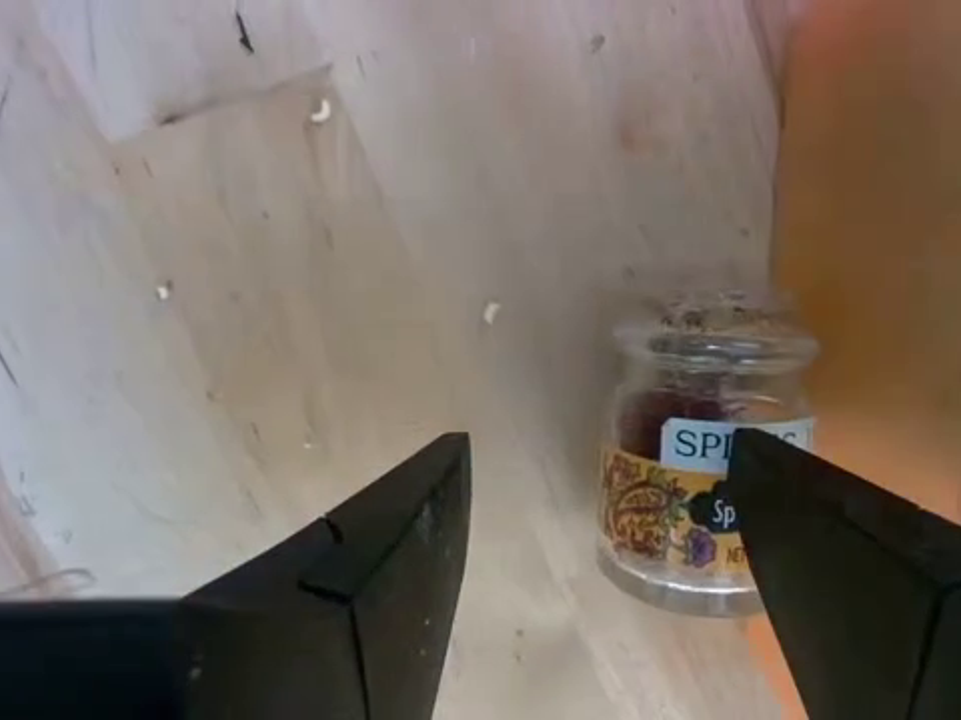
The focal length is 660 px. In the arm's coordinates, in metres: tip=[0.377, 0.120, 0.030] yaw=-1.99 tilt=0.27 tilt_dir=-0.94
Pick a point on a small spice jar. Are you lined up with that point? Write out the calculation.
Small spice jar: pixel (719, 351)
Spot straight below the gripper: (603, 447)
Gap right in the image ≈ 0.019 m
Gap up in the image ≈ 0.019 m
Image right, in the arm's axes = (cos(yaw), sin(yaw)) = (cos(-1.99), sin(-1.99)) = (-0.407, -0.913)
Image up, in the arm's axes = (-sin(yaw), cos(yaw)) = (0.913, -0.407)
Move = gap right × image right + gap up × image up = 0.019 × (-0.407, -0.913) + 0.019 × (0.913, -0.407) = (0.010, -0.025) m
Goal = tip + move = (0.377, 0.120) + (0.010, -0.025) = (0.387, 0.095) m
Length of the move = √(0.010² + (-0.025)²) = 0.027 m
Lined up (within 0.02 m)? 0.027 ≥ 0.02, so no
